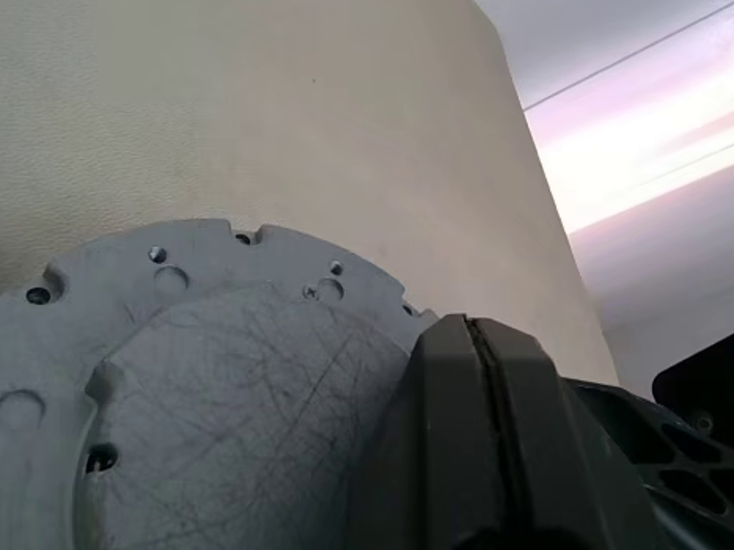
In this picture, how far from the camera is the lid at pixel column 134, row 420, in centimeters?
around 8 cm
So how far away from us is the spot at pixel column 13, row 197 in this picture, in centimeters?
around 13 cm
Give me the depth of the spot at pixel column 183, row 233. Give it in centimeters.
around 10 cm
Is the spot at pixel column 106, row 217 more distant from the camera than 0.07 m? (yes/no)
yes
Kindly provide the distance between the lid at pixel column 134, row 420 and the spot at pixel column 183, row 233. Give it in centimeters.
around 3 cm
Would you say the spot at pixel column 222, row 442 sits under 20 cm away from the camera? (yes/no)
yes
